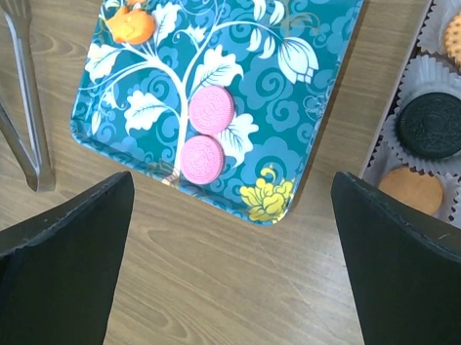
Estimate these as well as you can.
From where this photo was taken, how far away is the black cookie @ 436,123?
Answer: It's roughly 26.1 cm from the lens.
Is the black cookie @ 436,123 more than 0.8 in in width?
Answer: yes
